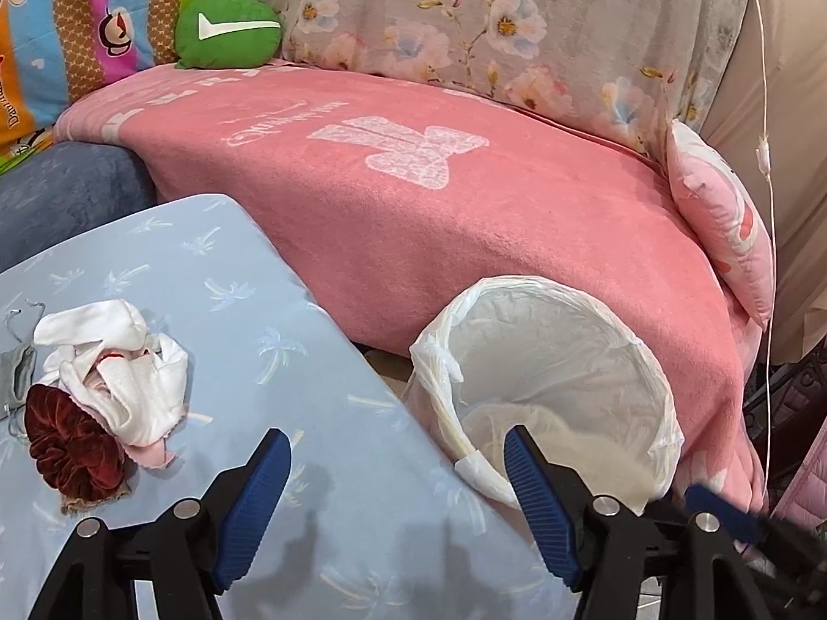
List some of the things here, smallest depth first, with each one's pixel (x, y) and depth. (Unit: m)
- white cloth: [133, 380]; 0.195 m
- pink blanket: [389, 199]; 0.395 m
- trash bin with white liner: [547, 357]; 0.411 m

